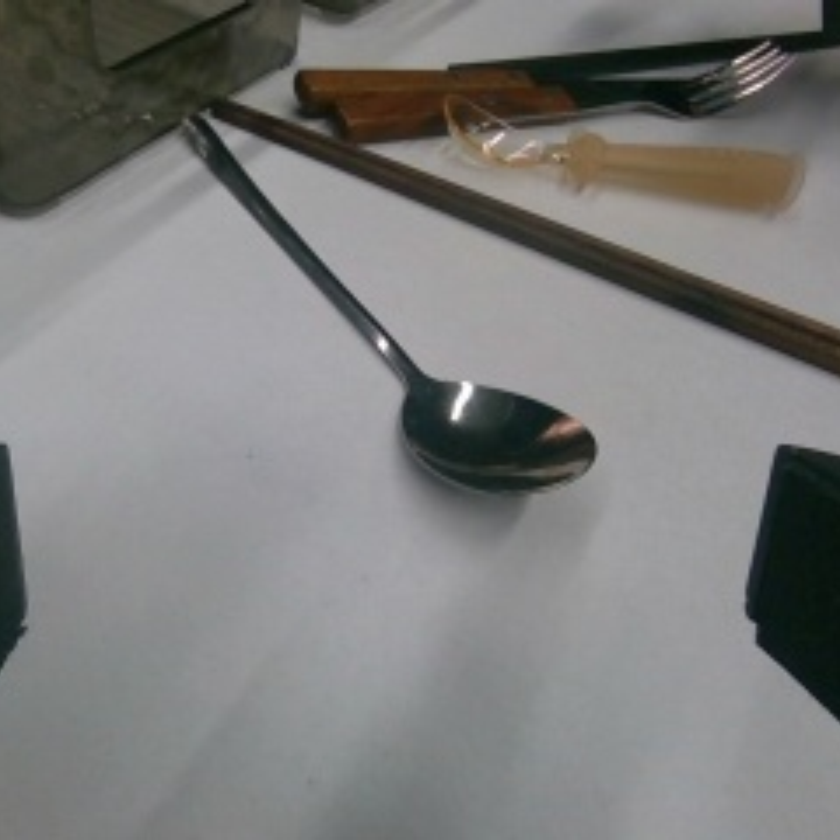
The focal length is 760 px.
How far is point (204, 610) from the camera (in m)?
0.153
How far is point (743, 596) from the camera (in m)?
0.170
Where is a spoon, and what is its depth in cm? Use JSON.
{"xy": [491, 439], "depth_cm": 17.2}
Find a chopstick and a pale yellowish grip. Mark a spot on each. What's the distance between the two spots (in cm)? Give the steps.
Chopstick: pixel (806, 341), depth ≈ 22.0 cm
Pale yellowish grip: pixel (743, 180), depth ≈ 26.1 cm
Offset in the image plane ≈ 6.0 cm
Depth offset = 26.1 - 22.0 = 4.1 cm
Straight-line distance = sqrt(offset in the image plane^2 + depth offset^2) = sqrt(6.0^2 + 4.1^2) = 7.3 cm
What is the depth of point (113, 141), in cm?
23.8
